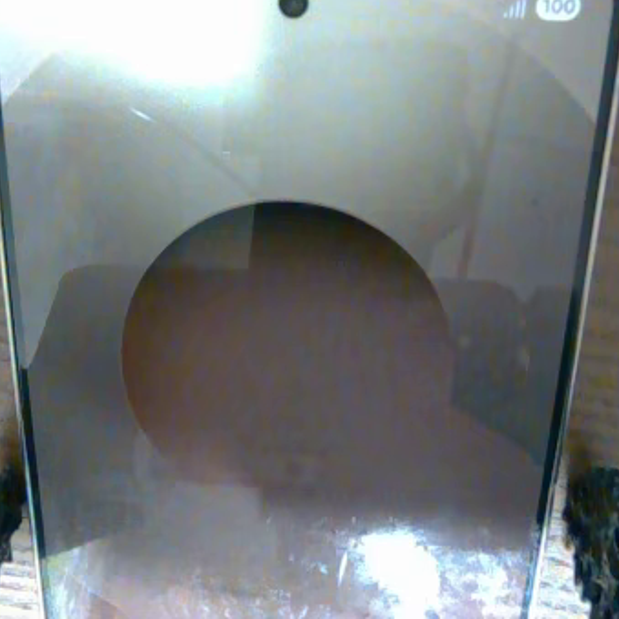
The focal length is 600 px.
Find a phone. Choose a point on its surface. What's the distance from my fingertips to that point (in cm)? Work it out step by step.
Where the fingertips would meet: at (291, 501), depth ≈ 9.5 cm
Phone: at (302, 137), depth ≈ 8.0 cm
Ahead = object depth − fingertip depth = 8.0 − 9.5 = -1.5 cm
Right of the fingertips ≈ 0.2 cm
Down from the fingertips ≈ -5.4 cm
Distance = √(ahead² + right² + down²) = √((-1.5)² + 0.2² + (-5.4)²) = 5.6 cm
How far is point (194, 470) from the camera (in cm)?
9.4
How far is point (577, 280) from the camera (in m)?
0.09
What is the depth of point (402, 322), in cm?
8.7
